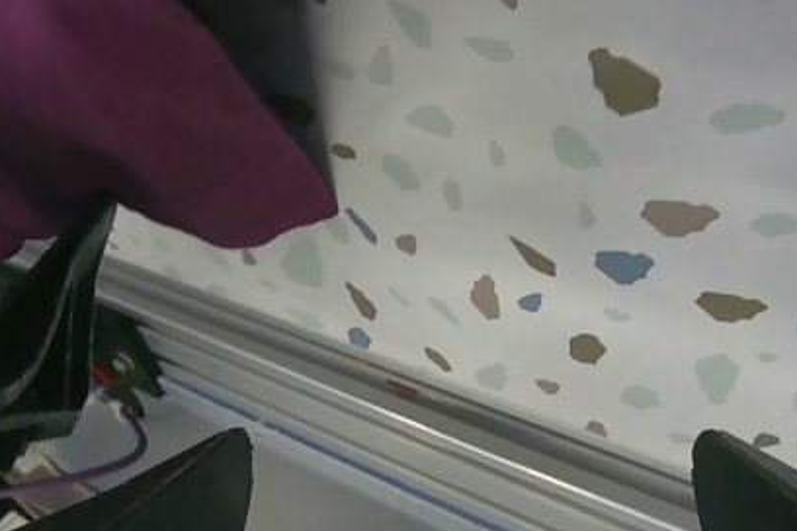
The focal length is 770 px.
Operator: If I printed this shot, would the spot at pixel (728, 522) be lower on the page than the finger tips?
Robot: yes
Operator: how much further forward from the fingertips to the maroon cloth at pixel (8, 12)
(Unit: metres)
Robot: 0.124 metres
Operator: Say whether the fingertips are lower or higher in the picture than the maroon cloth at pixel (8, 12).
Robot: lower
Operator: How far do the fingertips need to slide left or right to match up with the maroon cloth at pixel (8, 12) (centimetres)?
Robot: left: 12.8 centimetres
